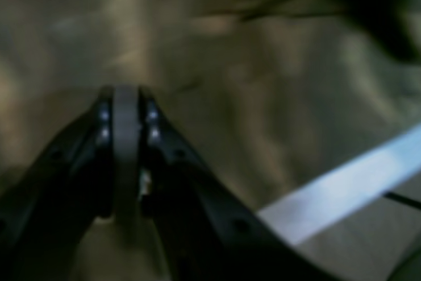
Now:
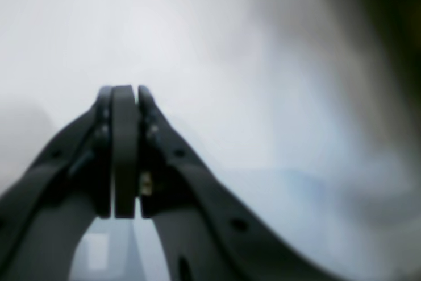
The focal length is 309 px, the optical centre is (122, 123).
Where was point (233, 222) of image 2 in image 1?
on the gripper
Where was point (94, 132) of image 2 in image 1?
on the gripper
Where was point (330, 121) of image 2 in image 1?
hidden
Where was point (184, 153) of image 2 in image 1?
on the gripper
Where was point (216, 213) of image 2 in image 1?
on the gripper
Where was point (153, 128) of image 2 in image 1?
on the gripper
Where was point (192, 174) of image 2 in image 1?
on the gripper
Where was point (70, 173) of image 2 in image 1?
on the gripper
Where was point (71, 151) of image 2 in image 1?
on the gripper
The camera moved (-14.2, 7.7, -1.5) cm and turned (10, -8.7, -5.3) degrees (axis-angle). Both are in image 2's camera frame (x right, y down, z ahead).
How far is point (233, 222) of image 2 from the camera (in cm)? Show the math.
Match in image 1: it moves with the camera, so can't triangulate
Depth by eye: about 6.3 cm
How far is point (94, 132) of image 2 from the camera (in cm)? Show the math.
Match in image 1: it moves with the camera, so can't triangulate
Depth by eye: about 9.5 cm
